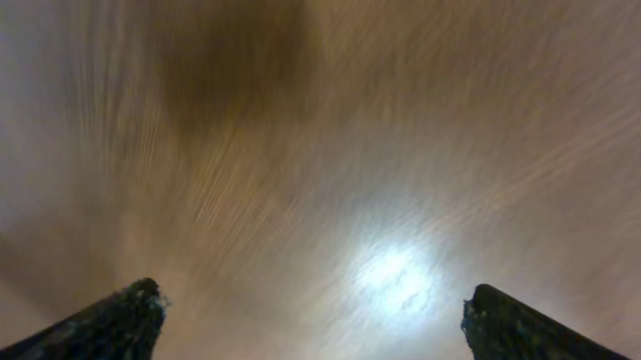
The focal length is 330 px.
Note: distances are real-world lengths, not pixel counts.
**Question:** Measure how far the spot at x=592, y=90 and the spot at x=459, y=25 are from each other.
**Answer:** 4.4 cm

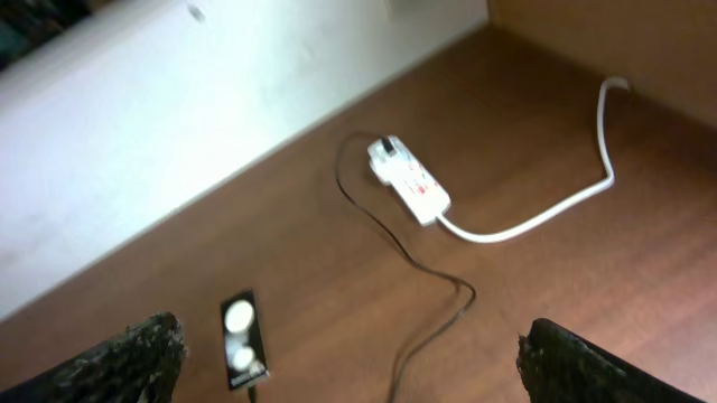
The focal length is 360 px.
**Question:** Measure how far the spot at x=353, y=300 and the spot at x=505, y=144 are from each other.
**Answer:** 39.0 cm

